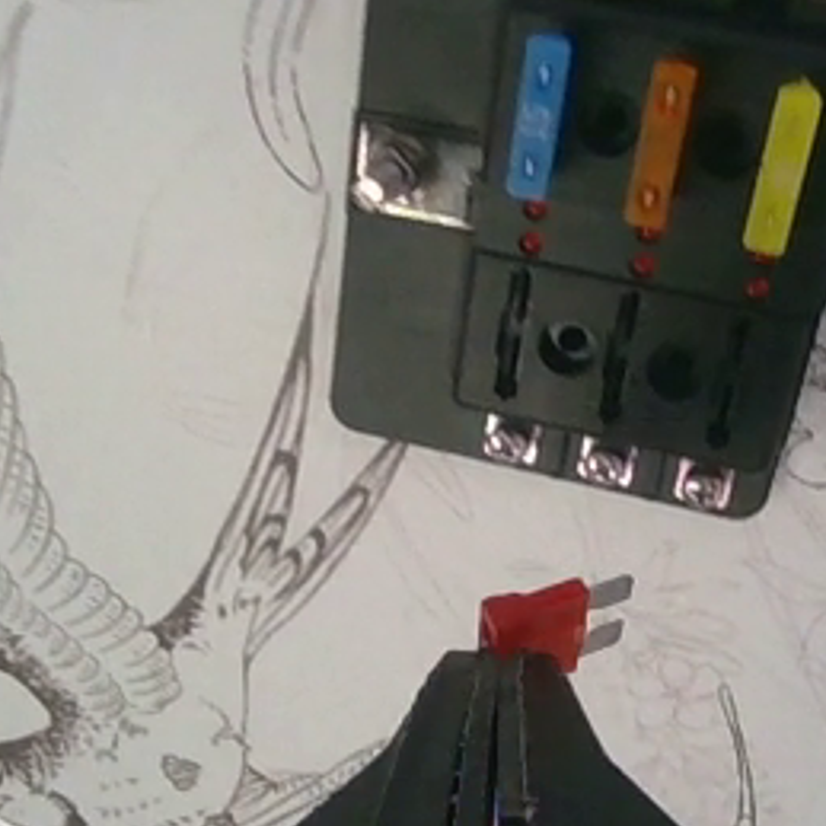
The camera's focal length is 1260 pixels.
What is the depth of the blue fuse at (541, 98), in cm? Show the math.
True size ≈ 1.9 cm
Edge pixels: (526, 200), (551, 33)
Size in the image = √((551 - 526)² + (200 - 33)²) = 169 px
Distance = focal length · true size / size in the image = 1260 · 1.9 / 169 = 14.2 cm
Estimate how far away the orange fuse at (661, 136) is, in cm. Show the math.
True size ≈ 2.0 cm
Edge pixels: (643, 232), (677, 60)
Size in the image = √((677 - 643)² + (232 - 60)²) = 175 px
Distance = focal length · true size / size in the image = 1260 · 2.0 / 175 = 14.4 cm
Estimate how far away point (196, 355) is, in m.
0.208
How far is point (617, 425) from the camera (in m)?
0.176
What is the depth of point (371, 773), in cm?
10.3
